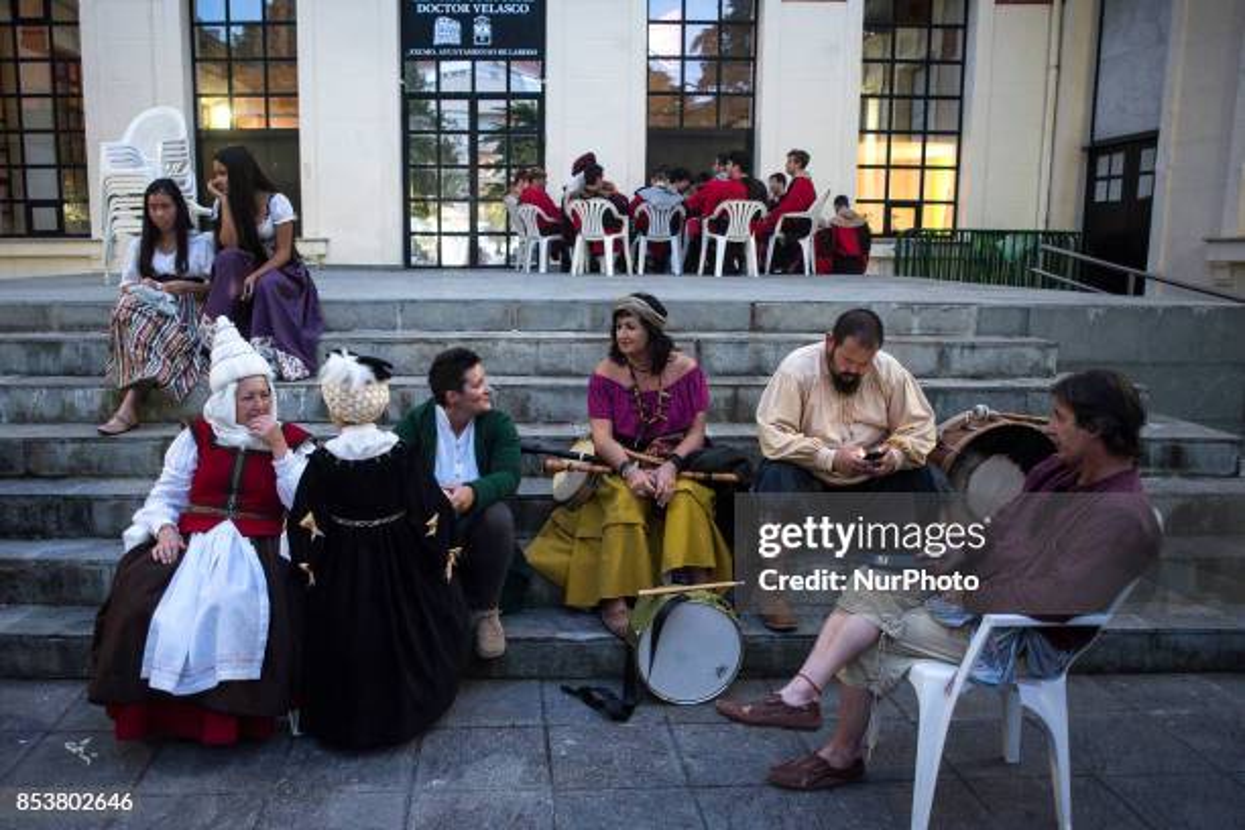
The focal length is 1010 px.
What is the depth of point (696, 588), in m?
3.453
